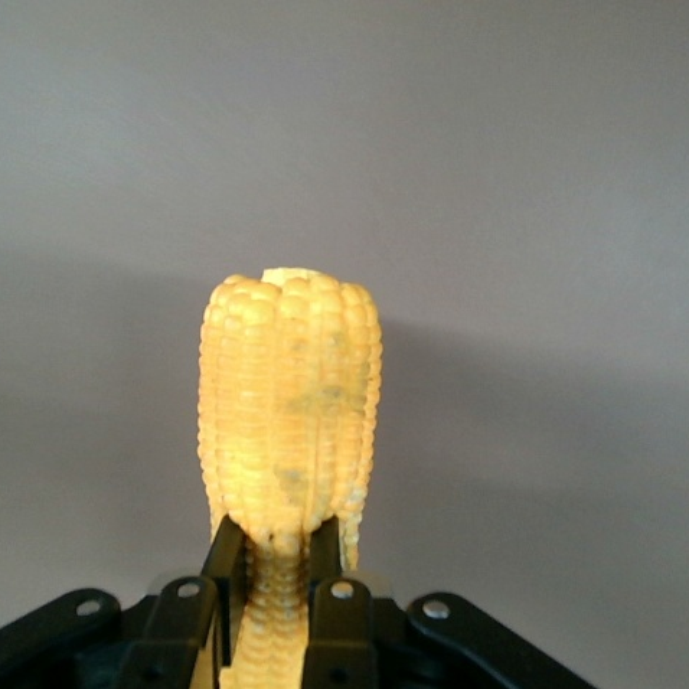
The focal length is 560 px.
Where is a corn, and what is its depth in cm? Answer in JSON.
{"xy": [291, 346], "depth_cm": 13.8}
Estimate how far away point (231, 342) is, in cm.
13.8
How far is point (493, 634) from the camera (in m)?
0.10
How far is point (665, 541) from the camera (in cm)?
28.3
